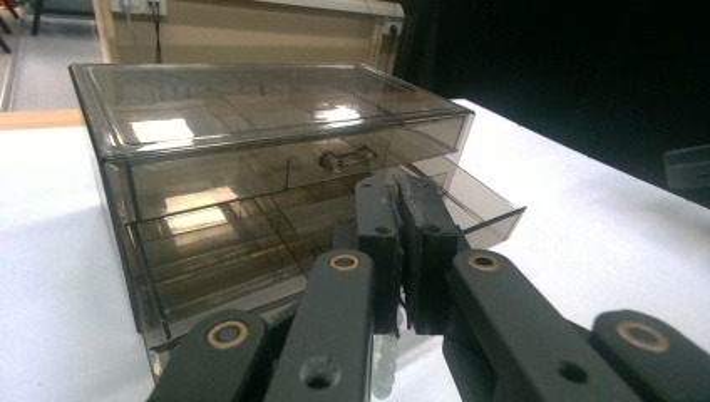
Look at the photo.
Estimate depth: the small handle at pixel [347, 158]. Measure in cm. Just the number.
20.5
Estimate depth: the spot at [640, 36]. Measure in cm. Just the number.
90.8
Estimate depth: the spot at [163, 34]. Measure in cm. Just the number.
127.1
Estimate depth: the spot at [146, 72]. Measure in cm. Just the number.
23.1
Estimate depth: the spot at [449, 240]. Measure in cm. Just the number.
7.7
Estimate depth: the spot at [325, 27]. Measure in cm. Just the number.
155.0
